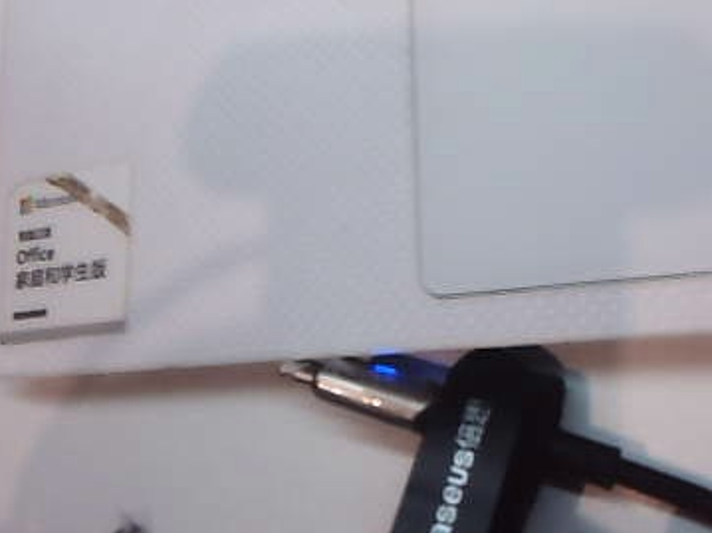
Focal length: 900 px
- the spot at pixel (42, 403) depth (from camera): 179 mm.
- distance from camera to the spot at pixel (12, 464): 180 mm.
- farther object (the spot at pixel (98, 74) | the spot at pixel (512, 298)): The spot at pixel (98, 74).
